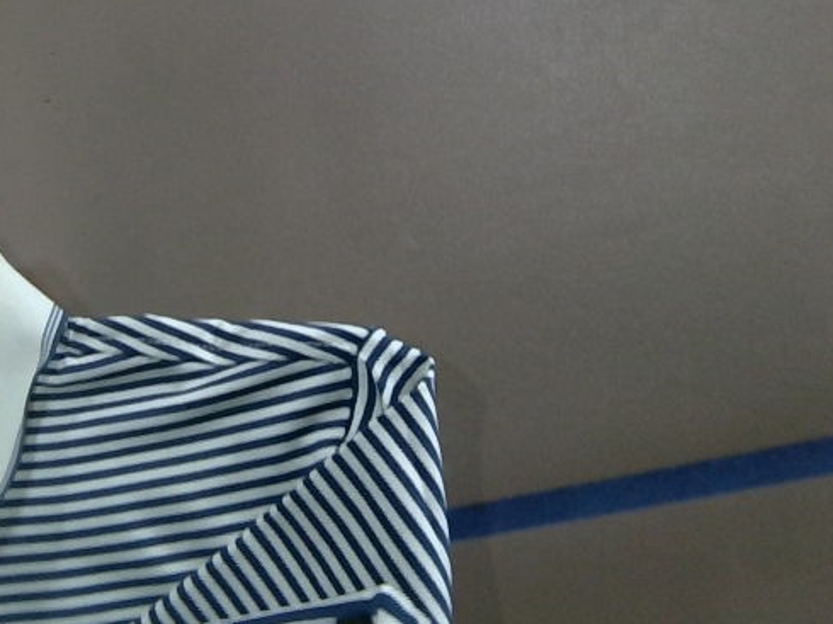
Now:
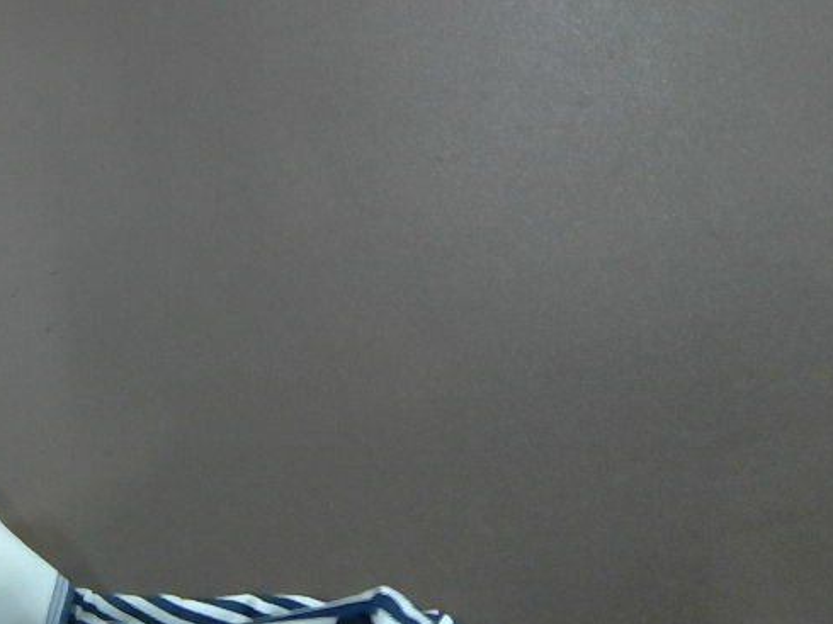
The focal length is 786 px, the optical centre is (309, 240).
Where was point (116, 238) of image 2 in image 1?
[112, 26]
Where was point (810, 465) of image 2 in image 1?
[691, 194]
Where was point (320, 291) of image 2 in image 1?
[291, 66]
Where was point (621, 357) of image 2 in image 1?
[543, 114]
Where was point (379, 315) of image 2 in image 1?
[341, 85]
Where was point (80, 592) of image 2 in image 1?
[72, 320]
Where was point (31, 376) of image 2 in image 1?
[34, 143]
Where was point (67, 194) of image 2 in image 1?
out of view
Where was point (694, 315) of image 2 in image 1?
[607, 78]
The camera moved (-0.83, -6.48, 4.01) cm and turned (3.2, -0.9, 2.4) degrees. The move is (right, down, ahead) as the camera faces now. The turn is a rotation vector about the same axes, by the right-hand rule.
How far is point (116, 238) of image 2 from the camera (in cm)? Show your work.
Match in image 1: (112, 26)
Lens distortion: small
Corrected for the turn = (112, 26) rotated by (-3.2, 0.9, -2.4) degrees = (120, 81)
Parallax in y = 81 - 238 = -157 px
Pixels from centre = 81 - 240 = -159 px
Depth = (focal length * move down - pixels from centre * move ahead) / parallax = (786 * (-6.48) - (-159) * 4.01) / (-157) = (-5093.28 - (-637.59)) / (-157) = -4455.69 / (-157) = 28.4 cm
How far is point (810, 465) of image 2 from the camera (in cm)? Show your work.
Match in image 1: (691, 194)
Lens distortion: small
Corrected for the turn = (691, 194) rotated by (-3.2, 0.9, -2.4) degrees = (704, 221)
Parallax in y = 221 - 465 = -244 px
Pixels from centre = 221 - 240 = -19 px
Depth = (focal length * move down - pixels from centre * move ahead) / parallax = (786 * (-6.48) - (-19) * 4.01) / (-244) = (-5093.28 - (-76.19)) / (-244) = -5017.09 / (-244) = 20.6 cm
